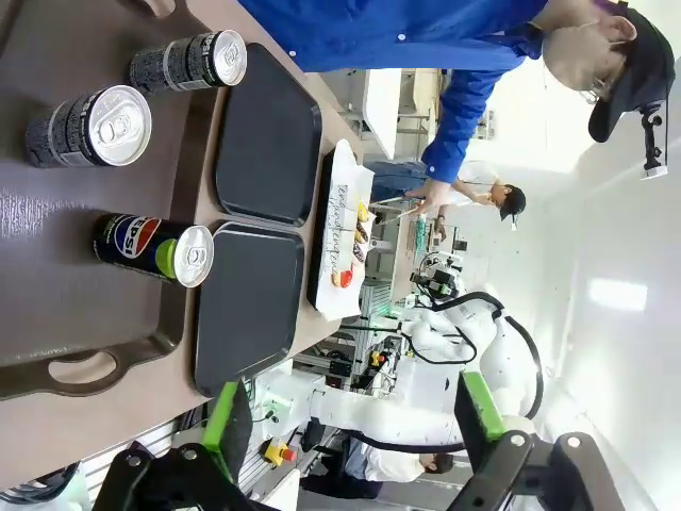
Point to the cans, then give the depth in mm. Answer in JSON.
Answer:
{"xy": [154, 247], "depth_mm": 275}

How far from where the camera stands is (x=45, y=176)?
0.252 metres

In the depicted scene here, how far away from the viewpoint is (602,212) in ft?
12.004

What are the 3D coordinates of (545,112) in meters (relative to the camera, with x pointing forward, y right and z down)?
(4.293, 2.673, -1.933)

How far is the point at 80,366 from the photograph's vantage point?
0.303 m

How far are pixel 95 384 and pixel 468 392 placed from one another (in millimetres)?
336

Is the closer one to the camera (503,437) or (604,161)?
(503,437)

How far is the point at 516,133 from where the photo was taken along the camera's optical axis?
4531 mm

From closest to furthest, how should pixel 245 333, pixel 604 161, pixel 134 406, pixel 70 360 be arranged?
pixel 70 360 < pixel 134 406 < pixel 245 333 < pixel 604 161

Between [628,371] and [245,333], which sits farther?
[628,371]

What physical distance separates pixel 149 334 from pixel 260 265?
0.269m

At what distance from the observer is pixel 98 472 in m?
0.472

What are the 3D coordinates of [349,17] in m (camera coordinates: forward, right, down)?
(0.556, 0.015, -0.404)

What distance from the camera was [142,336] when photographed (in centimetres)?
39.3

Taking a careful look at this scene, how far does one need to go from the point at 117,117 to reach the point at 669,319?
11.981 feet

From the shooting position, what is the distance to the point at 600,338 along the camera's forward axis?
3301mm

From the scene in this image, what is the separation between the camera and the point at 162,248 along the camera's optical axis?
27.2 cm

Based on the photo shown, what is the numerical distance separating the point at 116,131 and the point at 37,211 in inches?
5.07
